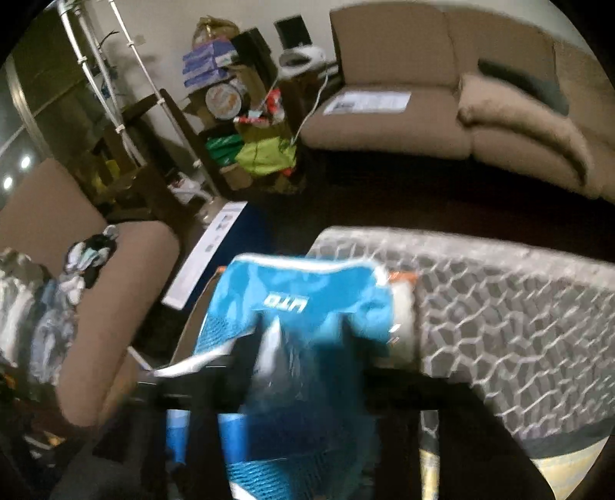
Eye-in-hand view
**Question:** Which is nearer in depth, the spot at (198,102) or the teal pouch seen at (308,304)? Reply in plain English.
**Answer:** The teal pouch seen at (308,304), I think.

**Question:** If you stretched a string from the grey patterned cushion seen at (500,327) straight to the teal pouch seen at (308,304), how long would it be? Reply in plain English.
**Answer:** Approximately 252 mm.

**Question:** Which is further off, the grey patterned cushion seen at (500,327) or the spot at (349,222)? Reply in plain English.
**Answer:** That's the spot at (349,222).

